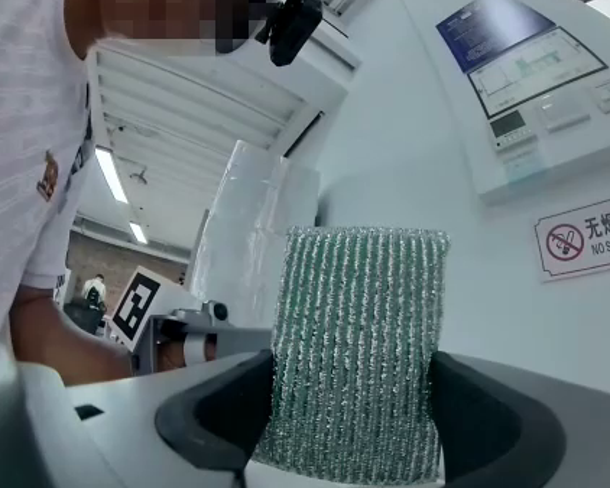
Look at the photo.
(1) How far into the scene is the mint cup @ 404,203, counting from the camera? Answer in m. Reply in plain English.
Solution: There isn't a mint cup in this view.
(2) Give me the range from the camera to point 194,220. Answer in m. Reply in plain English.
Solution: It's about 3.618 m away.
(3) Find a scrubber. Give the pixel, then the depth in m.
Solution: 353,360, 0.083 m
